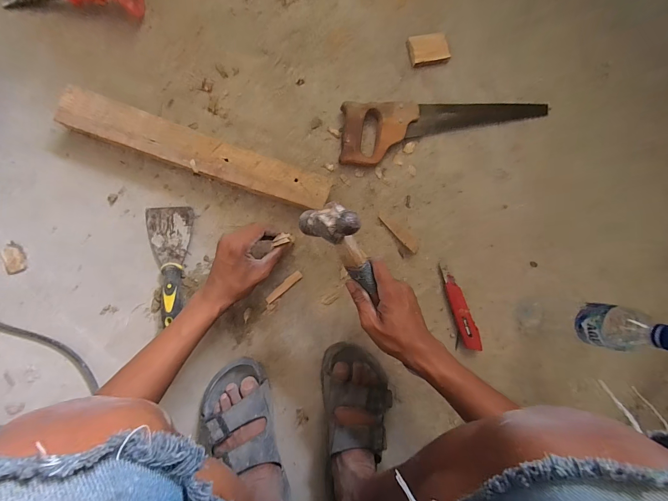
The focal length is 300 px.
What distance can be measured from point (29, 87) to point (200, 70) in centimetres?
24.2

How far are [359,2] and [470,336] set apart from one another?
2.118 ft

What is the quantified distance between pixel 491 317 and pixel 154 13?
2.588ft

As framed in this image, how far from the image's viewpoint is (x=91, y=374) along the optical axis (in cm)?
45.7

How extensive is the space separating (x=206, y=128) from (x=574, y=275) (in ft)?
2.455

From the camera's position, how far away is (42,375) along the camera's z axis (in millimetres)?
458

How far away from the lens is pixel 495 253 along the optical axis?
58.5 cm

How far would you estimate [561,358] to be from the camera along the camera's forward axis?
0.605 m

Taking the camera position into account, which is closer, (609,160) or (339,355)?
(339,355)

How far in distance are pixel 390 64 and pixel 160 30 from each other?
393 millimetres

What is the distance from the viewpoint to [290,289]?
1.693 feet

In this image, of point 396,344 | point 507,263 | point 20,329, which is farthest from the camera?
point 507,263

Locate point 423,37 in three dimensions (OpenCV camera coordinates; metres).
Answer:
(0.165, -0.395, 0.556)

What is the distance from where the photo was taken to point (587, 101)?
1.956 ft

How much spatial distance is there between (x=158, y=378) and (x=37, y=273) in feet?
0.962

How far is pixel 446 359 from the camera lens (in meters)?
0.370

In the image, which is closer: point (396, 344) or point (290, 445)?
point (396, 344)

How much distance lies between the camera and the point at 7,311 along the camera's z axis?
44.5 cm

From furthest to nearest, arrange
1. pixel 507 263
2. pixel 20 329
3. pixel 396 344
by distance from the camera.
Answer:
pixel 507 263 > pixel 20 329 > pixel 396 344

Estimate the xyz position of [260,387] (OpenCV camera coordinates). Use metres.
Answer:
(-0.117, 0.218, 0.480)

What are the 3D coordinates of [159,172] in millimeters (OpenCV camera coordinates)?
(-282, -126, 487)

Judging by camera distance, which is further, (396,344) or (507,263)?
(507,263)

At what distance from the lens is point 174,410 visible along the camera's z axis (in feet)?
1.534
